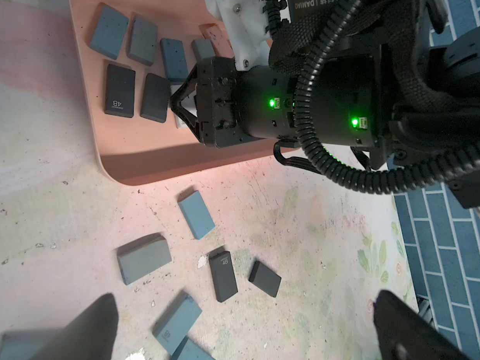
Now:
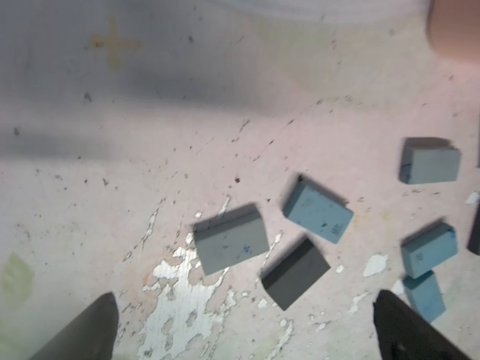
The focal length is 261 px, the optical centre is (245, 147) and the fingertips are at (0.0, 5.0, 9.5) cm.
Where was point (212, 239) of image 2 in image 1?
out of view
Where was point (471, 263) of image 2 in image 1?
[227, 307]
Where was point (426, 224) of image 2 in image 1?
[170, 302]
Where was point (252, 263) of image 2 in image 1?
out of view
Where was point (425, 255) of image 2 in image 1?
[171, 330]
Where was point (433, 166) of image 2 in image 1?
[145, 260]
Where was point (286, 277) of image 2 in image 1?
out of view
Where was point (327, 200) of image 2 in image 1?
[38, 345]
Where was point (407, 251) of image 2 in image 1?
[156, 336]
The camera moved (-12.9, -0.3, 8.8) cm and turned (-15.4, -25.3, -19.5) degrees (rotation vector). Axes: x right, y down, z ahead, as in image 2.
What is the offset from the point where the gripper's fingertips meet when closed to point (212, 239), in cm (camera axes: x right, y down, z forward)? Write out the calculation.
In image 1: out of view, so can't triangulate
Depth ≈ 15.6 cm
Right of the camera ≈ -2.0 cm
Down from the camera ≈ 5.1 cm
From the fingertips = (right, down, depth) − fingertips = (-2.0, 5.1, 15.6) − (0.0, 5.0, 9.5) = (-2.0, 0.1, 6.1) cm
Between the fingers? no
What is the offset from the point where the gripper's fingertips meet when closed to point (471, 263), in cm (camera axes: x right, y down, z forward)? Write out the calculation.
In image 1: (227, 307)
Lens distortion: small
With the camera's turn undone = (227, 307) rotated by (15.4, 25.3, 19.5) degrees = (302, 231)
Disparity in x = 302 − 471 = -169 px
Pixels from centre = 302 − 245 = 57 px
Depth = (focal length × move right − pixels from centre × move ahead) ÷ disparity = (261 × (-12.9) − 57 × 8.8) ÷ (-169) = (-3366.9 − 501.6) ÷ (-169) = -3868.5 ÷ (-169) = 22.9 cm
Right of the camera ≈ 19.9 cm
Down from the camera ≈ 9.5 cm
From the fingertips = (right, down, depth) − fingertips = (19.9, 9.5, 22.9) − (0.0, 5.0, 9.5) = (19.9, 4.5, 13.4) cm
Between the fingers? no
